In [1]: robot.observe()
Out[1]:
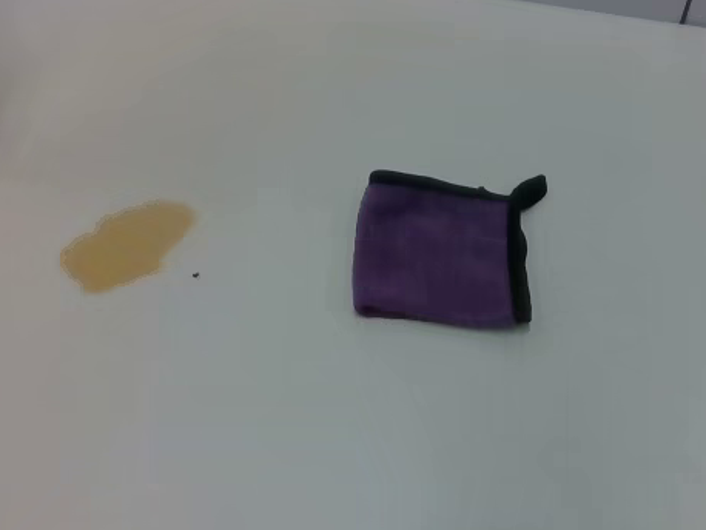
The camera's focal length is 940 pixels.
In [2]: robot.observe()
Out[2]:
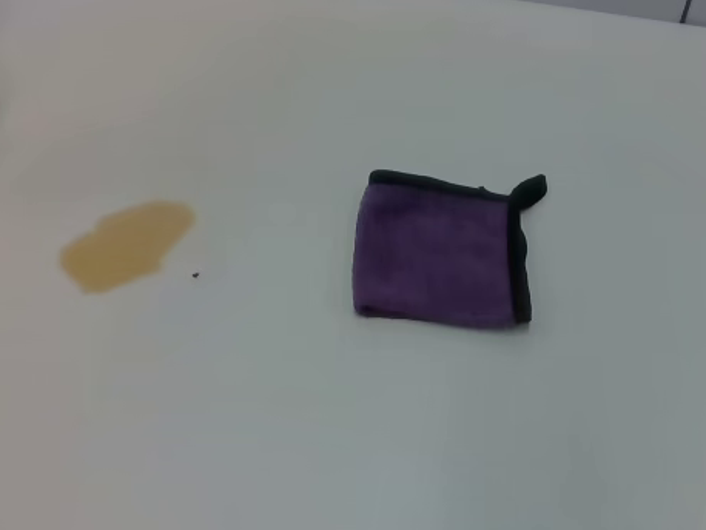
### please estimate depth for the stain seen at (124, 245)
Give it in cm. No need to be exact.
60

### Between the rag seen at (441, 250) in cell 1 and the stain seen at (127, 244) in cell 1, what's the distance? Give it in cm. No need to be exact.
20

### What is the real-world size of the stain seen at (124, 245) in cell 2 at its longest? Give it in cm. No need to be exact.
9

